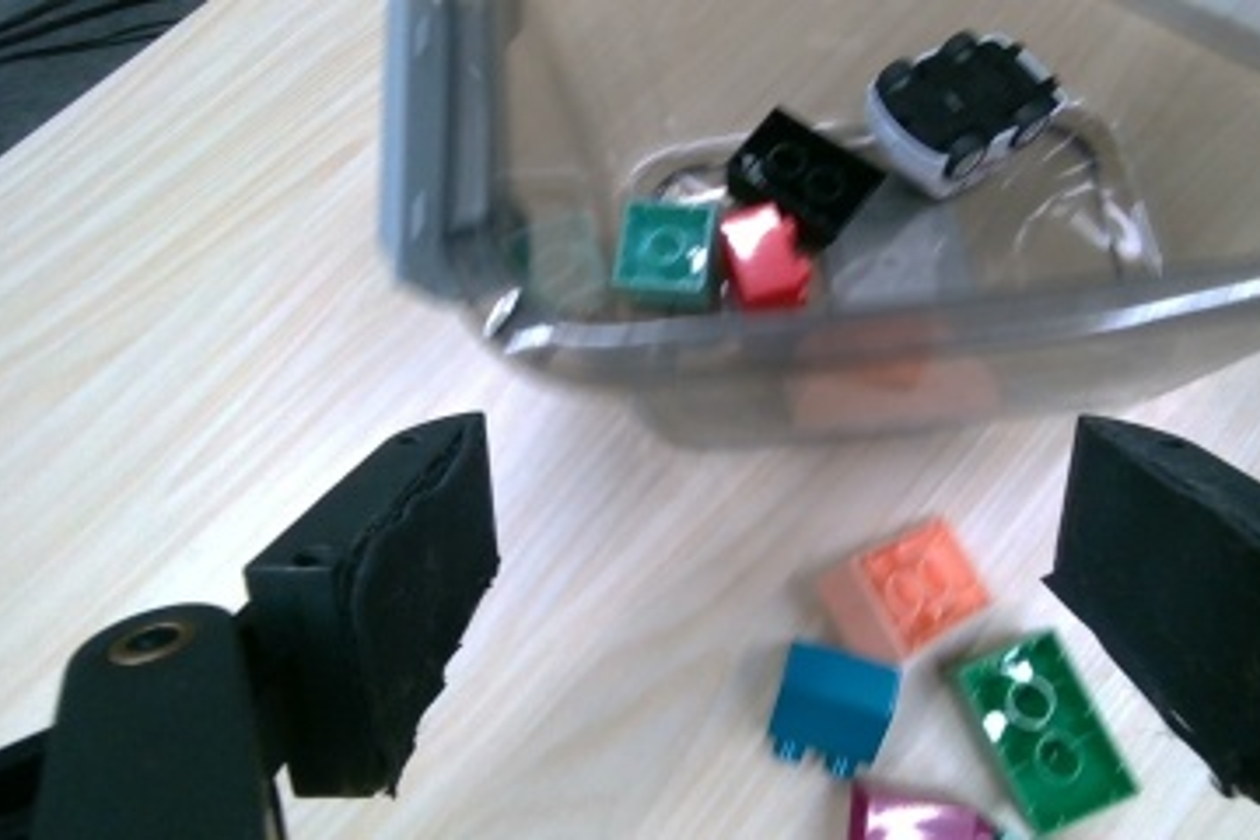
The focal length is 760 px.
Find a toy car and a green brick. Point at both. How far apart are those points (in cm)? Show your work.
Toy car: at (960, 106), depth: about 24.7 cm
Green brick: at (1023, 691), depth: about 22.0 cm
Offset in the image plane: about 18.2 cm
Depth offset = 24.7 - 22.0 = 2.7 cm
Distance = sqrt(offset in the image plane^2 + depth offset^2) = sqrt(18.2^2 + 2.7^2) = 18.4 cm
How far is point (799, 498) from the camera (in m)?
0.259
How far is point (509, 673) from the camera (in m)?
0.247
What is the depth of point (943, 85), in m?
0.251
